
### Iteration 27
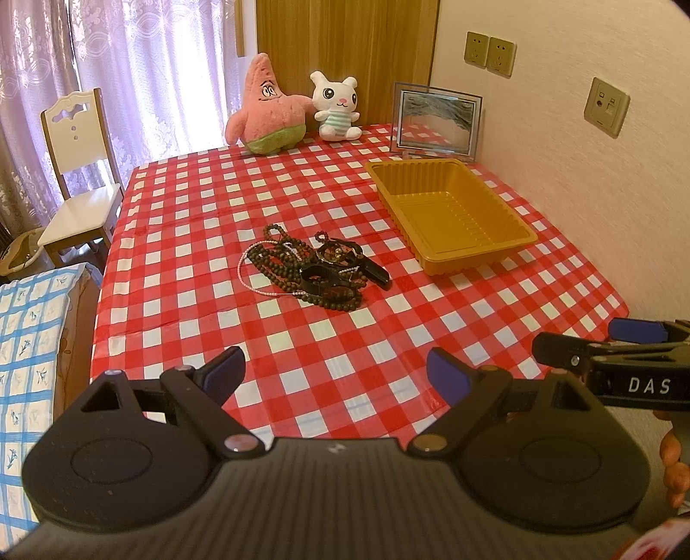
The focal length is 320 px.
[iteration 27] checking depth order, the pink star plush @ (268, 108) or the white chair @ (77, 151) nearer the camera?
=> the pink star plush

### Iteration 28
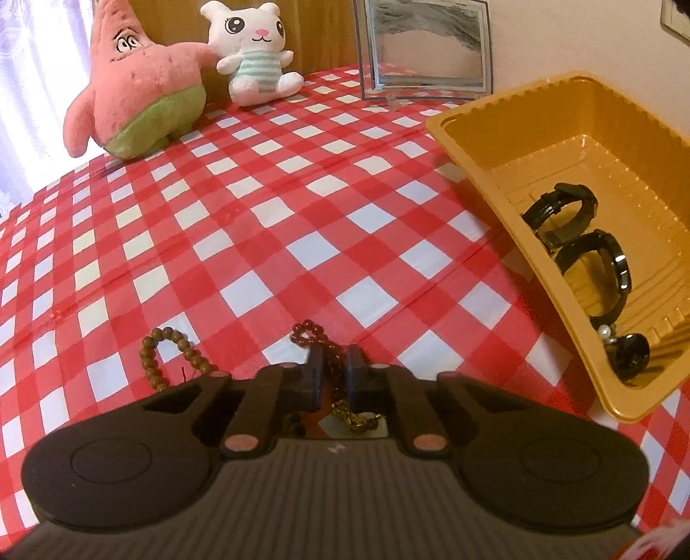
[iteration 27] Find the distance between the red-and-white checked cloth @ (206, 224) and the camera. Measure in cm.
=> 52.7 centimeters
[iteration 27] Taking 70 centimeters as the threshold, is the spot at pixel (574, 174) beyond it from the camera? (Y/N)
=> N

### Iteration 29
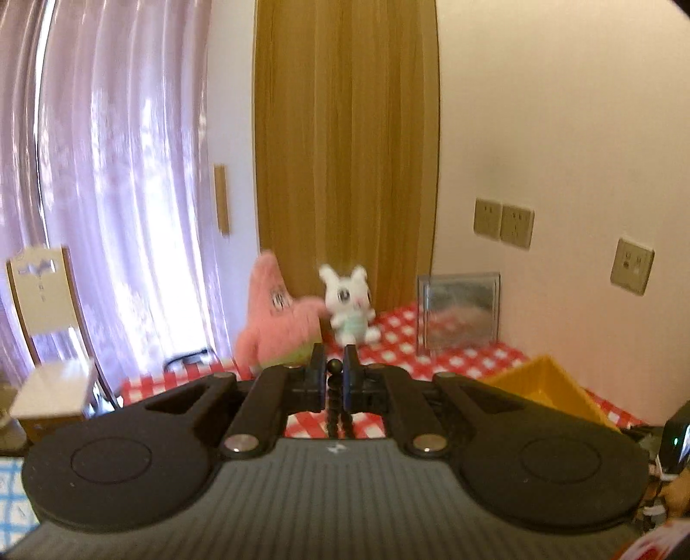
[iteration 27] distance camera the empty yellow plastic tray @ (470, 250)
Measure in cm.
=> 40.5 centimeters
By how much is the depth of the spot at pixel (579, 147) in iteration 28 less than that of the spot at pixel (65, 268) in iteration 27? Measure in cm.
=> 56.1 centimeters

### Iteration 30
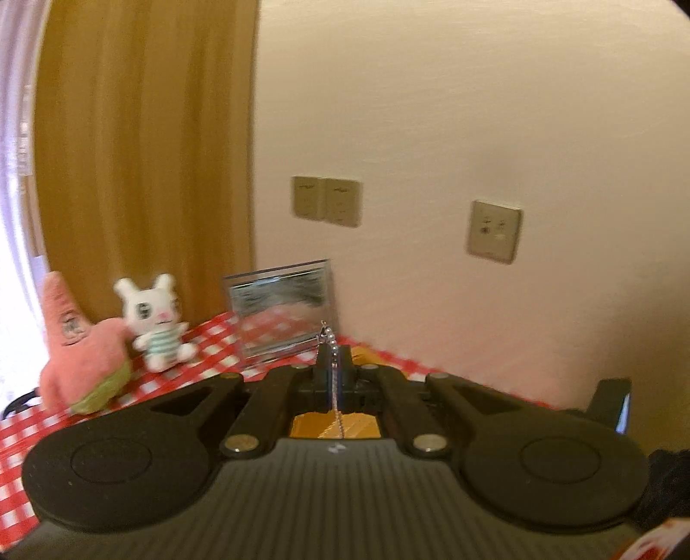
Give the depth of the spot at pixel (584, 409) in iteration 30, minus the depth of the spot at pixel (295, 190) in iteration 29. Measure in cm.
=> -23.9 centimeters
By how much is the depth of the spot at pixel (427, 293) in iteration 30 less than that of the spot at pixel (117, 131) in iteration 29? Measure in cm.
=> 48.1 centimeters
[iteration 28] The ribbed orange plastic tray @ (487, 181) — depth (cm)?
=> 18.7 centimeters
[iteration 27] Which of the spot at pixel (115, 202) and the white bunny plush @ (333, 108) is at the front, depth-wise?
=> the white bunny plush @ (333, 108)
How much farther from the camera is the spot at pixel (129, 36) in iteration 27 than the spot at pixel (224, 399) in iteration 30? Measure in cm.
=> 84.7 centimeters
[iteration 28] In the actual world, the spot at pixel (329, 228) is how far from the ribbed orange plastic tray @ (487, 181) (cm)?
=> 11.6 centimeters
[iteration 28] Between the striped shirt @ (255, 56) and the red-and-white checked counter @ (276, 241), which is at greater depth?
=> the striped shirt
